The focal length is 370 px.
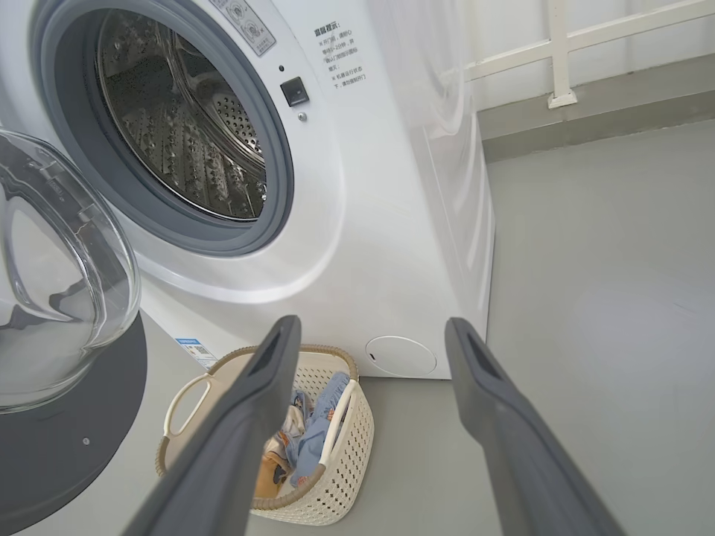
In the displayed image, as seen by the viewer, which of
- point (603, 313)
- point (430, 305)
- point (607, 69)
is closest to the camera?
point (430, 305)

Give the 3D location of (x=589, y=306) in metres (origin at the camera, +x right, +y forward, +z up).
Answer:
(0.367, 0.575, -0.061)

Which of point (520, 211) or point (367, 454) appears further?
point (520, 211)

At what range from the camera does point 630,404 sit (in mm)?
445

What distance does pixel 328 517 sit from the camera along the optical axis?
434mm

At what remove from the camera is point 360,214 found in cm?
38.2

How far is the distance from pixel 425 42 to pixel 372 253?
227 mm

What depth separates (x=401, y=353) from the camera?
20.90 inches

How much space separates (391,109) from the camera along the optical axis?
0.30 meters

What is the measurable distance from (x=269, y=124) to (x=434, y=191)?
0.577 feet

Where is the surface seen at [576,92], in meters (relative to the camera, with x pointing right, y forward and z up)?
(0.627, 1.031, 0.504)

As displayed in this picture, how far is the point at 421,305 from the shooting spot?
1.476 feet

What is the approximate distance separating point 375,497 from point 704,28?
1.33 metres

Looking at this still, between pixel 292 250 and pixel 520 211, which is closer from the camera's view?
pixel 292 250

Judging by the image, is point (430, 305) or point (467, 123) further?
point (467, 123)

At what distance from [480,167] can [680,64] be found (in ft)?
2.59

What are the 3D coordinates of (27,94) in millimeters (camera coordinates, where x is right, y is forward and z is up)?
(-392, 421, 206)

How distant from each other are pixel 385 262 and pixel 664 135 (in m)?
0.88

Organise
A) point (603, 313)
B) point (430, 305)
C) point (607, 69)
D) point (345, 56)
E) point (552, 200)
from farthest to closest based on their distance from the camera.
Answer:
1. point (607, 69)
2. point (552, 200)
3. point (603, 313)
4. point (430, 305)
5. point (345, 56)

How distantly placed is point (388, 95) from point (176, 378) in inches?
31.10

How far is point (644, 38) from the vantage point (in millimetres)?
940

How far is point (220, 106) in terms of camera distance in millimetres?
652

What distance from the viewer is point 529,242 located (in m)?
0.74
